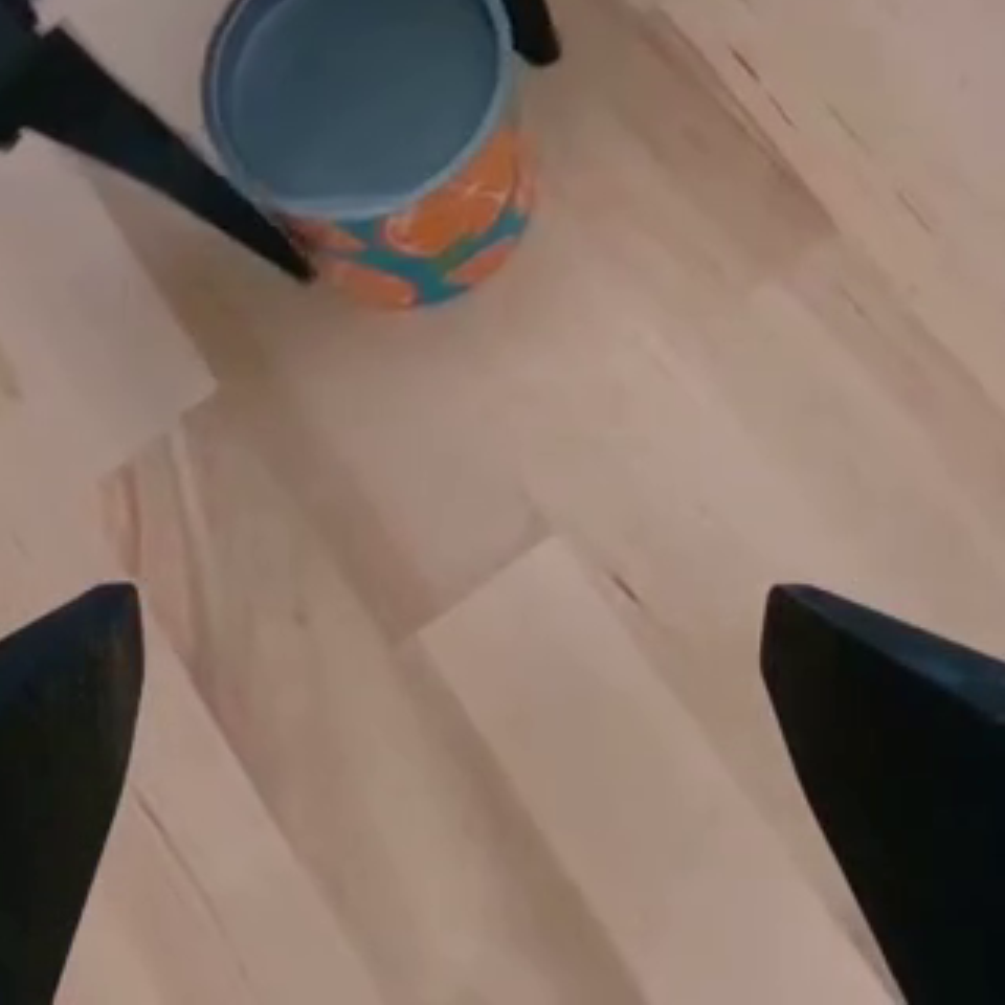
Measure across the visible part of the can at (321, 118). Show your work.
Actual size: about 6.1 cm
Opposite edges: (206, 124), (516, 110)
Apparent size = sqrt((516 - 206)^2 + (124 - 110)^2) = 310 px
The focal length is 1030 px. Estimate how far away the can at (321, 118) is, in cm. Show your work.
Depth = focal length * actual size / apparent size = 1030 * 6.1 / 310 = 20.3 cm
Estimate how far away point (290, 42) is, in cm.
20.7
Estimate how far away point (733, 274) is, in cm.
23.2
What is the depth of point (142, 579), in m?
0.253
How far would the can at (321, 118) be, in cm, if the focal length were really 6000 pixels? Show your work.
Depth = focal length * actual size / apparent size = 6000 * 6.1 / 310 = 118.1 cm
